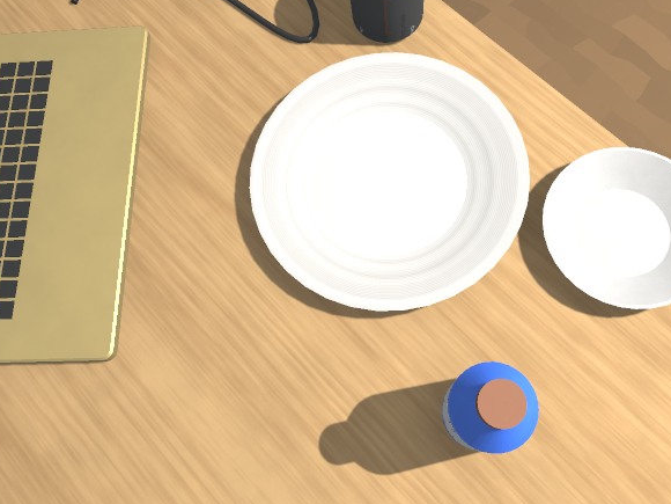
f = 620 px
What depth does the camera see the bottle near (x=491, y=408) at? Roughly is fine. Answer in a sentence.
I'd say 37 cm.
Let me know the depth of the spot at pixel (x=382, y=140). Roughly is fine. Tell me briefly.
About 58 cm.
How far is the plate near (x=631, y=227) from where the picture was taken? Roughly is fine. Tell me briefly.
Approximately 53 cm.
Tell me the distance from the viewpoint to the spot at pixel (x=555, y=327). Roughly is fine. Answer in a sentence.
That's 51 cm.
